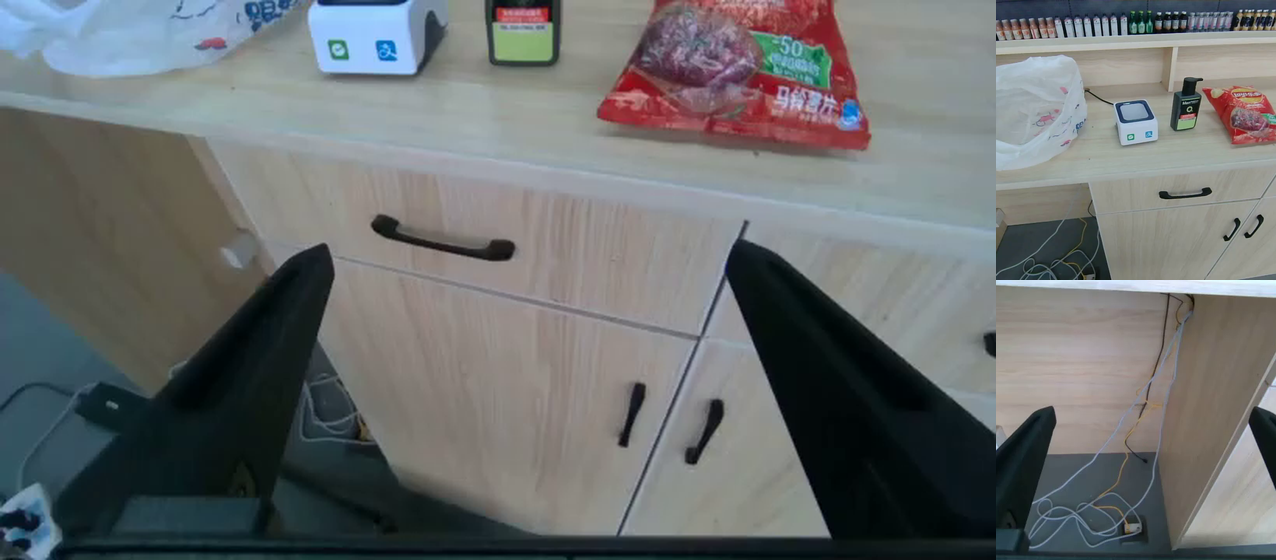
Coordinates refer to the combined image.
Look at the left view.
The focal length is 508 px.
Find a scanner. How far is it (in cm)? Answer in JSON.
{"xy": [377, 31], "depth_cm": 41.5}
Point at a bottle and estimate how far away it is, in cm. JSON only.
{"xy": [523, 28], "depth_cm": 42.1}
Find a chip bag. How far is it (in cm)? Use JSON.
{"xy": [732, 66], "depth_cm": 32.8}
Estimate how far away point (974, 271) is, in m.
0.282
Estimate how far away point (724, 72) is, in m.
0.327
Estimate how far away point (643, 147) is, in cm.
35.1
